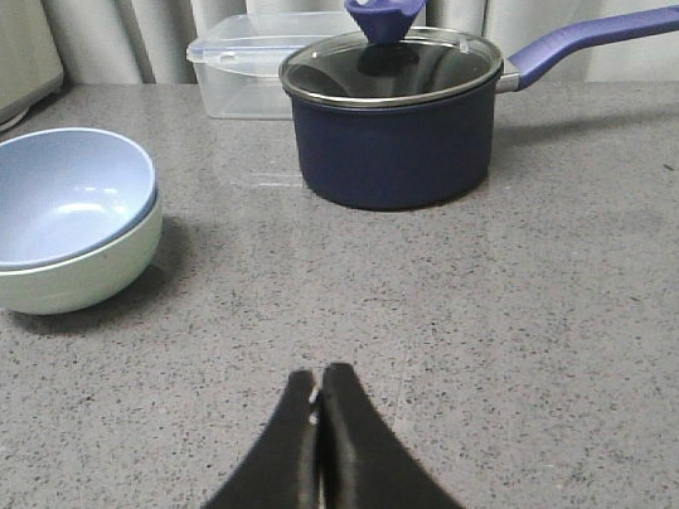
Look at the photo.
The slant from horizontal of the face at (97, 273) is 76 degrees.
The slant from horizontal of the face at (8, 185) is 71 degrees.
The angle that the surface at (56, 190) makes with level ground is 62 degrees.
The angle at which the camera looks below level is 35 degrees.
